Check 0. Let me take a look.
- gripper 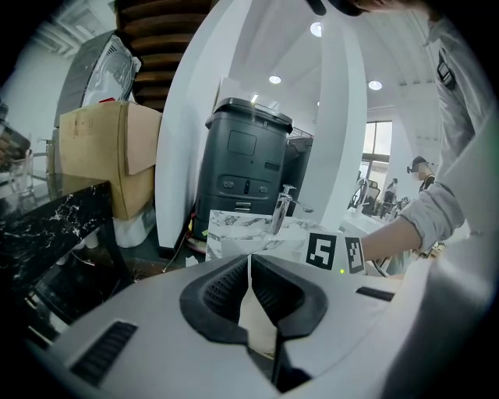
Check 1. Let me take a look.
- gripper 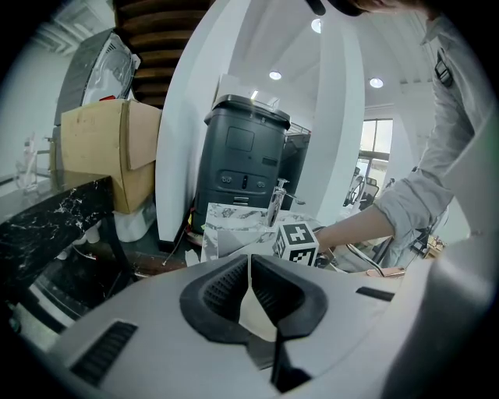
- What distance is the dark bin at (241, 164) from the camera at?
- 715 mm
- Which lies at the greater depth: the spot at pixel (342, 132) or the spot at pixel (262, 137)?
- the spot at pixel (262, 137)
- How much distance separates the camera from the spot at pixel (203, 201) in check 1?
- 747 mm
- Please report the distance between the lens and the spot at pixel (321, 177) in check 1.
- 600 mm
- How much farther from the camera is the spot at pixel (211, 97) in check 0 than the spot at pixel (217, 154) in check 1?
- 382 mm
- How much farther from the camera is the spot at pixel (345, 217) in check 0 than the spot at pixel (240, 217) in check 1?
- 285 mm
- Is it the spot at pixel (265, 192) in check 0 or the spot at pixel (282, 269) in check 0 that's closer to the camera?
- the spot at pixel (282, 269) in check 0
